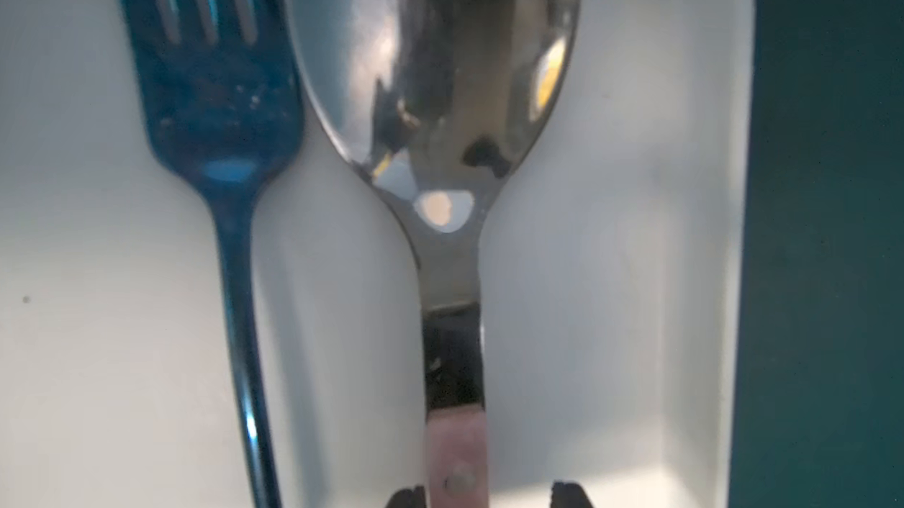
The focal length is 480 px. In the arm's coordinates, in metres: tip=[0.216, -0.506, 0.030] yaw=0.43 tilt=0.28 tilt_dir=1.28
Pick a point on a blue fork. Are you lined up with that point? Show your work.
Blue fork: pixel (214, 102)
Where the gripper would land: (490, 484)
Error right in the picture ≈ -0.043 m
Error up in the picture ≈ 0.068 m
Picture right, in the arm's axes = (cos(yaw), sin(yaw)) = (cos(0.43), sin(0.43)) = (0.909, 0.417)
Picture up, in the arm's axes = (-sin(yaw), cos(yaw)) = (-0.417, 0.909)
Move = error right * picture right + error up * picture up = -0.043 * (0.909, 0.417) + 0.068 * (-0.417, 0.909) = (-0.067, 0.044) m
Goal = tip + move = (0.216, -0.506) + (-0.067, 0.044) = (0.149, -0.462) m
Length of the move = sqrt((-0.067)^2 + 0.044^2) = 0.080 m
Lined up (within 0.02 m)? 0.080 >= 0.02, so no
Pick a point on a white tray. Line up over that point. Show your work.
White tray: pixel (636, 275)
Where the gripper would land: (490, 484)
Error right in the picture ≈ 0.033 m
Error up in the picture ≈ 0.034 m
Picture right, in the arm's axes = (cos(yaw), sin(yaw)) = (cos(0.43), sin(0.43)) = (0.909, 0.417)
Picture up, in the arm's axes = (-sin(yaw), cos(yaw)) = (-0.417, 0.909)
Move = error right * picture right + error up * picture up = 0.033 * (0.909, 0.417) + 0.034 * (-0.417, 0.909) = (0.016, 0.045) m
Goal = tip + move = (0.216, -0.506) + (0.016, 0.045) = (0.232, -0.461) m
Length of the move = sqrt(0.016^2 + 0.045^2) = 0.048 m
Lined up already (within 0.02 m)? 0.048 >= 0.02, so no
